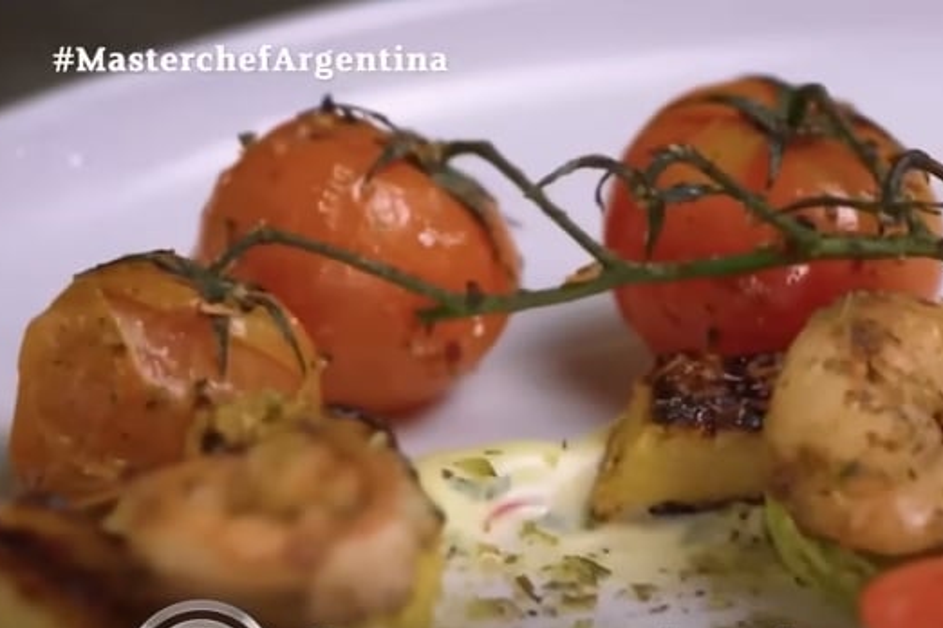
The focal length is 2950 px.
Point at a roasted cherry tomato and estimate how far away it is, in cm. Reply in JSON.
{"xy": [739, 230], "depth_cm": 33.3}
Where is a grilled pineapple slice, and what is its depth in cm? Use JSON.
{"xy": [689, 437], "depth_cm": 30.9}
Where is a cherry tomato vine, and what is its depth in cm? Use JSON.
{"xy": [656, 199], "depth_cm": 30.2}
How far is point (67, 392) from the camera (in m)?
0.303
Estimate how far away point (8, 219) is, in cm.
36.7
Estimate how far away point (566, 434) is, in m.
0.336
